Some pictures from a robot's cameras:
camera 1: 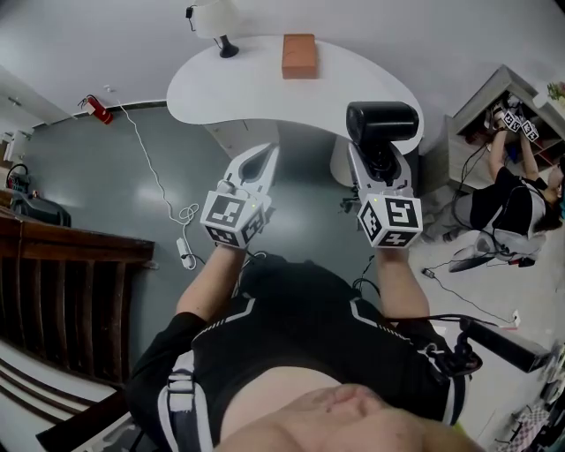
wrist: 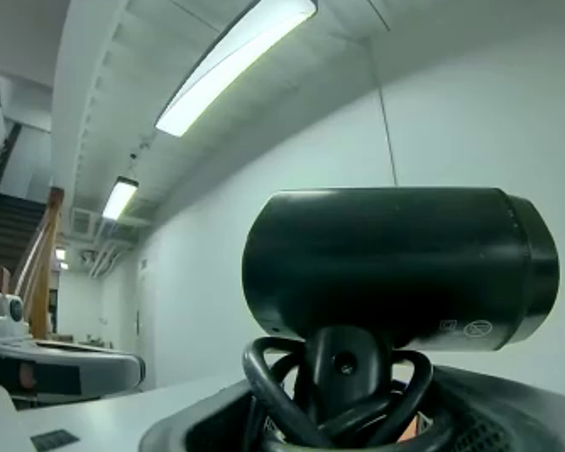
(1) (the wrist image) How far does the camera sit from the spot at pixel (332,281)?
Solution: ~88 millimetres
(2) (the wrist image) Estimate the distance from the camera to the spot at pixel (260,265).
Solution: ~100 millimetres
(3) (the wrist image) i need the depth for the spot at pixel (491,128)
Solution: ~661 millimetres
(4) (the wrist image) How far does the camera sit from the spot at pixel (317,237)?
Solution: ~93 millimetres
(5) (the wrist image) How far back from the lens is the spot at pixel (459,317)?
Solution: ~74 millimetres
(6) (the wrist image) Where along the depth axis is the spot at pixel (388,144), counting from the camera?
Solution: ~990 millimetres
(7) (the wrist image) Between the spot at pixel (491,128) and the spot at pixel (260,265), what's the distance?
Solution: ~984 millimetres
